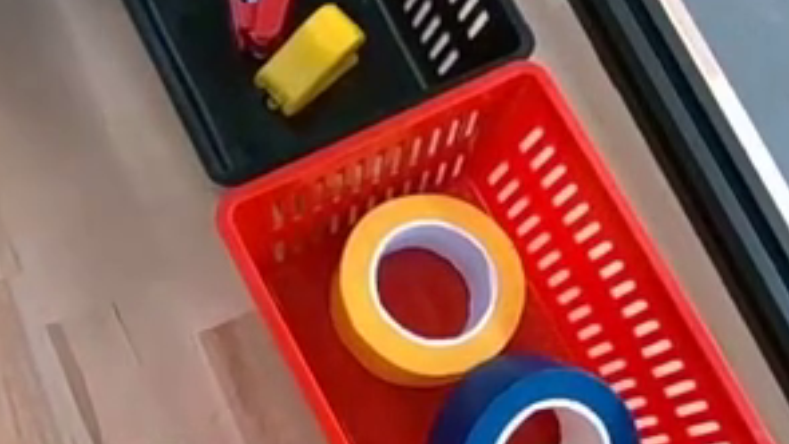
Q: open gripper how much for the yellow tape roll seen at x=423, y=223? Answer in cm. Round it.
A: 6cm.
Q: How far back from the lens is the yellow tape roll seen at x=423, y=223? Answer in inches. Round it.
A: 11in.
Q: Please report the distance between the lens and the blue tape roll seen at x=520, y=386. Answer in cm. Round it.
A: 26cm.
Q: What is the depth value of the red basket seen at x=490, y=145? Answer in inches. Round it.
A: 12in.
